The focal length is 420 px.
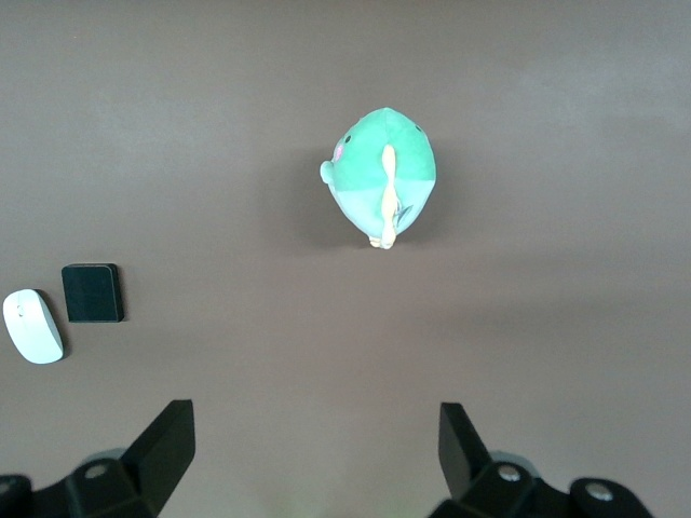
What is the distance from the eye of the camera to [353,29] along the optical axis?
1.730ft

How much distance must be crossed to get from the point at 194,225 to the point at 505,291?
0.446 metres

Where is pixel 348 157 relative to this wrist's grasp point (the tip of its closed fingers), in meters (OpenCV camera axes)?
(0.011, -0.160, 0.240)

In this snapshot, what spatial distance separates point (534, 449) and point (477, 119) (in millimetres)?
500

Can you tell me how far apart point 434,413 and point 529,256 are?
272 mm

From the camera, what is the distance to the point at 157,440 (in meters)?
0.121

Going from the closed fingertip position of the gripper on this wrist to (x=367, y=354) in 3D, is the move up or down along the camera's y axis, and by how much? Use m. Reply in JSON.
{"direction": "down", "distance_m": 0.078}

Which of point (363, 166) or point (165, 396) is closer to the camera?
point (363, 166)

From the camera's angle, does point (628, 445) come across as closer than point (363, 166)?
No

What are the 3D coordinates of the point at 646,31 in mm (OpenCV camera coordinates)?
(377, -290, 525)

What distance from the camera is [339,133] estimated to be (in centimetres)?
55.2

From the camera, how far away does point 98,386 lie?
0.626 metres

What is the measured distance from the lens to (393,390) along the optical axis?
622 mm

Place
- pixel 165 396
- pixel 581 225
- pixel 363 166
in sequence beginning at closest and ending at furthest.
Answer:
pixel 363 166 < pixel 581 225 < pixel 165 396

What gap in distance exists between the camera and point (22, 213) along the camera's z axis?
1.891ft

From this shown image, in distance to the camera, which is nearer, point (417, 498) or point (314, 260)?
point (314, 260)

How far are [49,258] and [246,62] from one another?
0.392m

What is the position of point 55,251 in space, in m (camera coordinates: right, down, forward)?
(-0.415, -0.012, 0.587)

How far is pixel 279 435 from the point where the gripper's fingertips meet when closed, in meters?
0.528

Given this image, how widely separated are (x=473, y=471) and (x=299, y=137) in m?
0.502

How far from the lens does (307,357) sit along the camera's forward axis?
2.014 ft

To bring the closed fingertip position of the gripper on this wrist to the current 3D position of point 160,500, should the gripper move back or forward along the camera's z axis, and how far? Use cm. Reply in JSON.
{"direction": "back", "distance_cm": 4.2}

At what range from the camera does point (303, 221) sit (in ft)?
1.888

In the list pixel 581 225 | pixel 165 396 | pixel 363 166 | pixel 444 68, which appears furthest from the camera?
pixel 165 396

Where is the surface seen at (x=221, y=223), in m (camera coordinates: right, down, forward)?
(-0.175, -0.051, 0.577)

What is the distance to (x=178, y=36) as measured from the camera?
0.530 m

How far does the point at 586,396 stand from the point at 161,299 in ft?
2.114
